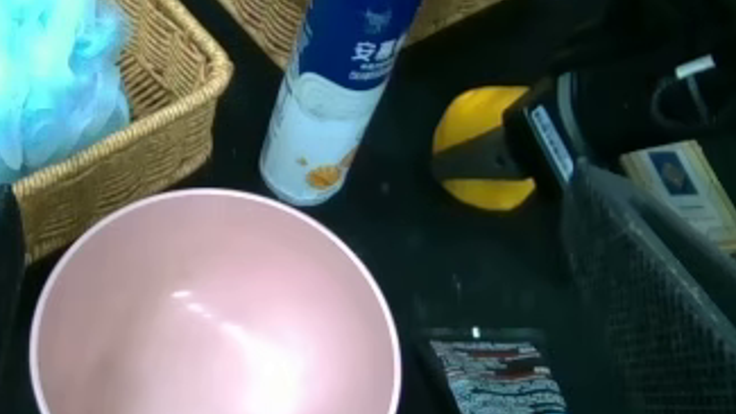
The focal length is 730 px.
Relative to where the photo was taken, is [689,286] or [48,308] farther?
[48,308]

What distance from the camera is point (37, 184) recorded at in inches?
11.97

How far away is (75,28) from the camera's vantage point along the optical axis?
1.022ft

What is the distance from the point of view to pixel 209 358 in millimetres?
343

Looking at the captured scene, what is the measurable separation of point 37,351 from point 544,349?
26.4 cm

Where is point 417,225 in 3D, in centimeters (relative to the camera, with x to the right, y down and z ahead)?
(2.7, 1.1, 44.0)

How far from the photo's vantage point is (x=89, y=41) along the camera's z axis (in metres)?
0.318

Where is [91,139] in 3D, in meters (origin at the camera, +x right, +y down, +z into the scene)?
(-0.130, -0.032, 0.329)

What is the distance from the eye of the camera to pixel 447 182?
44.6cm

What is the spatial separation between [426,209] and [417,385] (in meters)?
0.112

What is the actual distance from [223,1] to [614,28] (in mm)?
253

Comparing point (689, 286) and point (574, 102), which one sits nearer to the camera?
point (689, 286)

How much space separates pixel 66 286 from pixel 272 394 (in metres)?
0.111

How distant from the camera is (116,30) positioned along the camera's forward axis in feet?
1.108

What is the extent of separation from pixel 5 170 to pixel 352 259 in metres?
0.159

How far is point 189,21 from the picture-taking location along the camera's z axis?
382 mm

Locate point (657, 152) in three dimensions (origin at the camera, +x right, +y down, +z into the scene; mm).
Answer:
(183, -35, 513)

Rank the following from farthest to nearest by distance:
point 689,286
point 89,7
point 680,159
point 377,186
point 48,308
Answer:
point 680,159
point 377,186
point 89,7
point 48,308
point 689,286

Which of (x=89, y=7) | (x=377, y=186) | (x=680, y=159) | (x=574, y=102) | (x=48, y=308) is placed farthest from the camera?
(x=680, y=159)

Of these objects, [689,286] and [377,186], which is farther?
[377,186]

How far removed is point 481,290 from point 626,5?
0.537ft

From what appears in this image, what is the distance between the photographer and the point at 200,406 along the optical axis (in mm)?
329

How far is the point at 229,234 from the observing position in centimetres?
33.7
